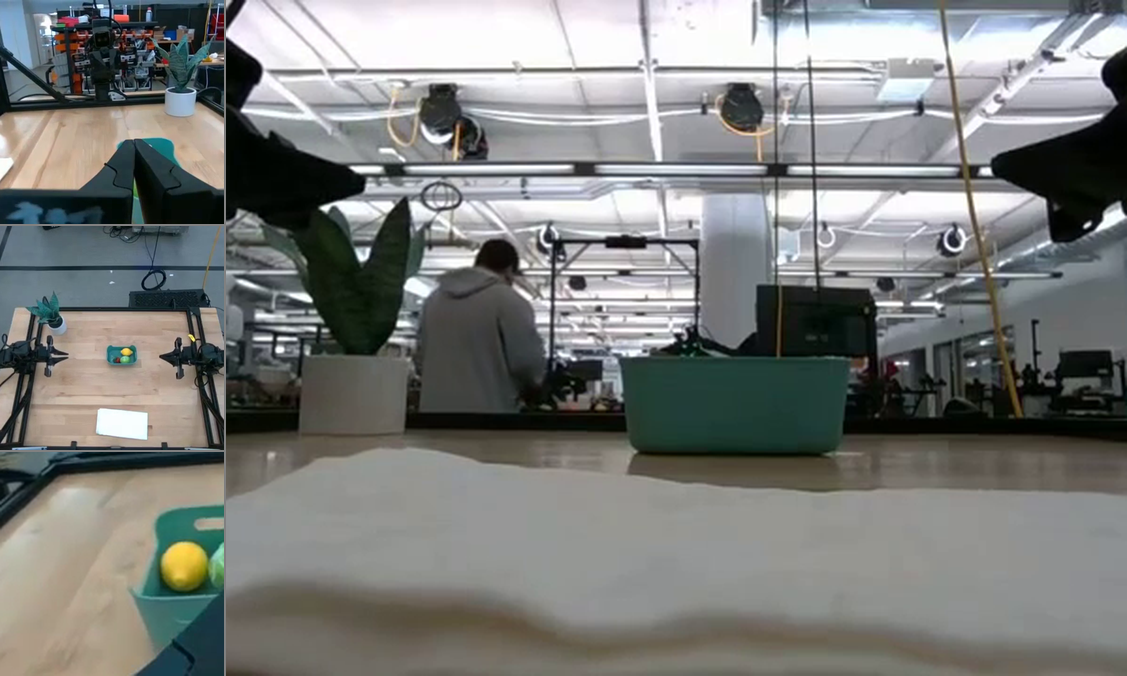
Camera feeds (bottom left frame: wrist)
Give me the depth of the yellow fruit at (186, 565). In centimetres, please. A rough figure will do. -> It's 39 cm away.
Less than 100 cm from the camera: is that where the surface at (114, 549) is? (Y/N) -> Y
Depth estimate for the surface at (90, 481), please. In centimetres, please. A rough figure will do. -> Close to 76 cm.
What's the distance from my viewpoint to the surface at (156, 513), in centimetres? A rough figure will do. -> Around 59 cm.
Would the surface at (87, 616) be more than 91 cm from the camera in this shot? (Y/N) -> N
